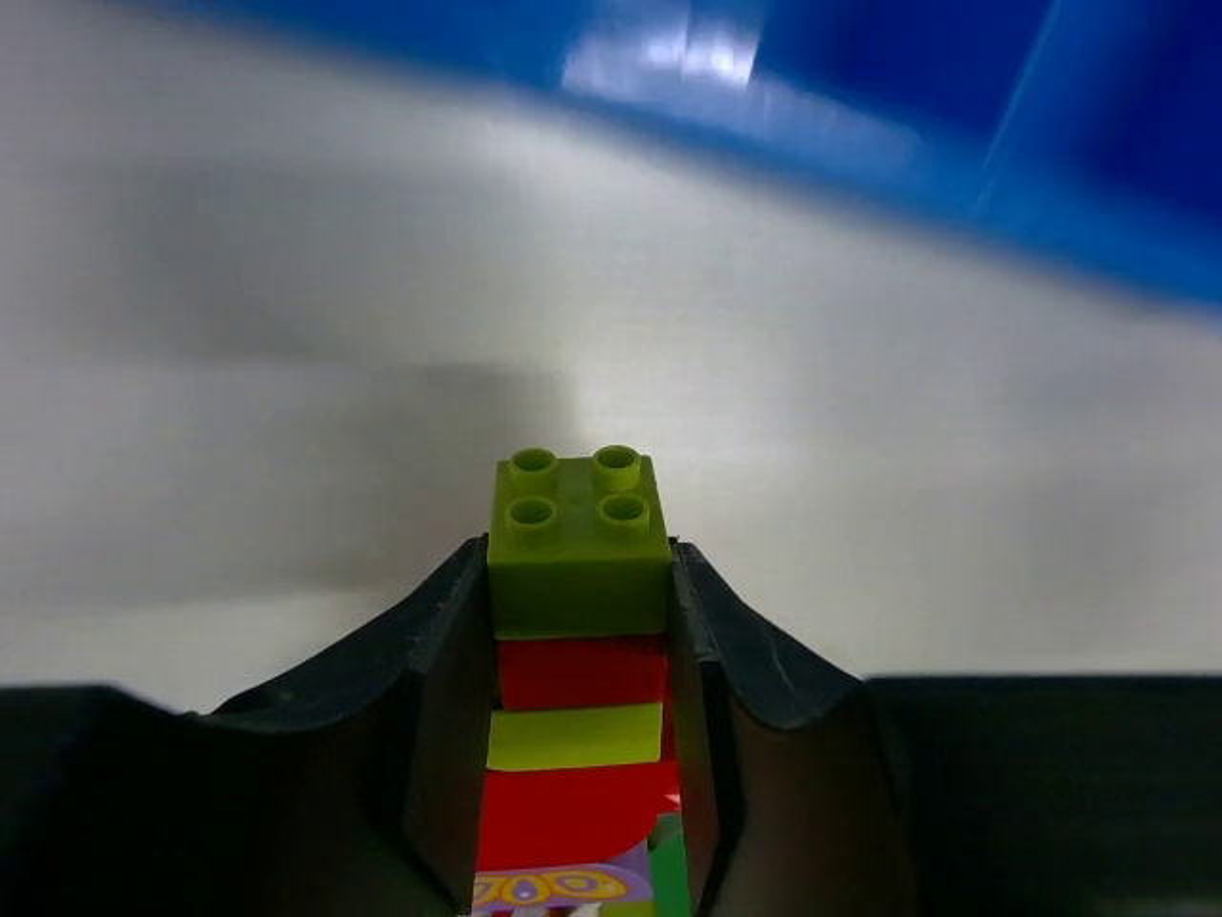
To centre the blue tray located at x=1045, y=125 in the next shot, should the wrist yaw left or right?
Right
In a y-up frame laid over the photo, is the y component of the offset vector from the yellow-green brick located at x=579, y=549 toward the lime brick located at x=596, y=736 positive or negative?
Negative
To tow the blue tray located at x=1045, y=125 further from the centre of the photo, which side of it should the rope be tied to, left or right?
Right
